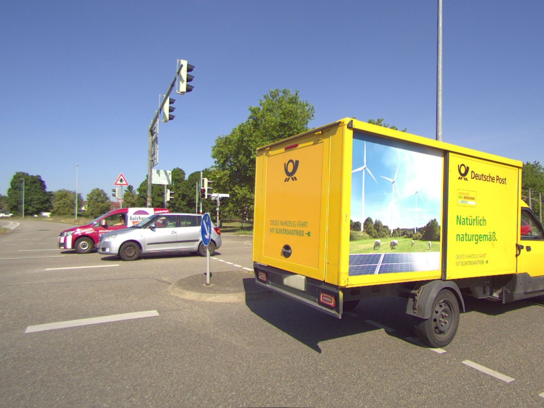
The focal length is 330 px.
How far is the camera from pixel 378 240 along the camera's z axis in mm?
3205

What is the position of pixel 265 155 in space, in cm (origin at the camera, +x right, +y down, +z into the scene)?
(-5, -36, 260)

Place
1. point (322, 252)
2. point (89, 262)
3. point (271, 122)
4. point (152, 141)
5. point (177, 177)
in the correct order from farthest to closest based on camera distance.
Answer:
point (177, 177) → point (152, 141) → point (89, 262) → point (322, 252) → point (271, 122)

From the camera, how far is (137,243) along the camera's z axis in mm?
10489

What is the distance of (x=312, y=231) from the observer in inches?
112

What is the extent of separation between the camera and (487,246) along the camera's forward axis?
4.18 metres

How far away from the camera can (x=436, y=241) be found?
12.0 ft

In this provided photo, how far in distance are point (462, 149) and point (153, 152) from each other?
16.6 metres

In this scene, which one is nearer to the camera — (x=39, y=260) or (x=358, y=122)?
(x=358, y=122)

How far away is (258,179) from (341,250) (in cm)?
101

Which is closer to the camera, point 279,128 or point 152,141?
point 279,128

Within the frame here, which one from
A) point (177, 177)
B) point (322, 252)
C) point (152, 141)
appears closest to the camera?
point (322, 252)

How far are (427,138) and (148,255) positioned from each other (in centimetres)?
919

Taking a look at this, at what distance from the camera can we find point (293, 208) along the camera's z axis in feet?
9.05

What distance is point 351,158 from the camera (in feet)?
10.1

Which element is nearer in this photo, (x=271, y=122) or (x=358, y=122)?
(x=271, y=122)

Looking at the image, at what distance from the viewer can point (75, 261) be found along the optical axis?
9309mm

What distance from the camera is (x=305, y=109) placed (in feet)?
9.03

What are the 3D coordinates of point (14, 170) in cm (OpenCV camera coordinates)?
(-5835, -734, 7727)

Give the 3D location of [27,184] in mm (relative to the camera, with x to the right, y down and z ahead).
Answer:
(-55195, -4202, 76942)

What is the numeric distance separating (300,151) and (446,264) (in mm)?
2269

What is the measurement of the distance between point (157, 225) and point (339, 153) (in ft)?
29.0

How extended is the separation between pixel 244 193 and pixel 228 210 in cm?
37
